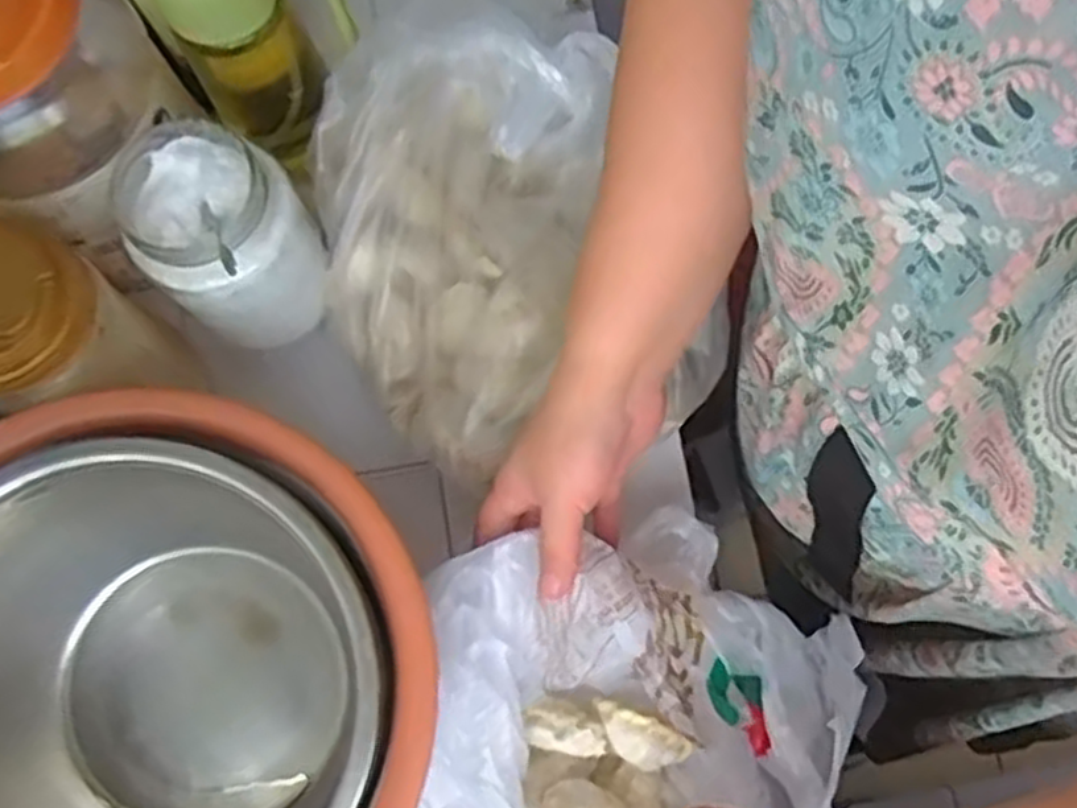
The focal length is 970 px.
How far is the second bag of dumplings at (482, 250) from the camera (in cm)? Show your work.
Edges: (507, 16), (419, 451)
Real size ≈ 25.3 cm
Size in pixels = sqrt((507 - 419)^2 + (451 - 16)^2) = 444 px
Distance = focal length * real size / size in pixels = 970 * 25.3 / 444 = 55.3 cm
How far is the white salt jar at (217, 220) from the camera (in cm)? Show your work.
Edges: (133, 142), (317, 326)
Real size ≈ 14.9 cm
Size in pixels = sqrt((317 - 133)^2 + (326 - 142)^2) = 260 px
Distance = focal length * real size / size in pixels = 970 * 14.9 / 260 = 55.6 cm
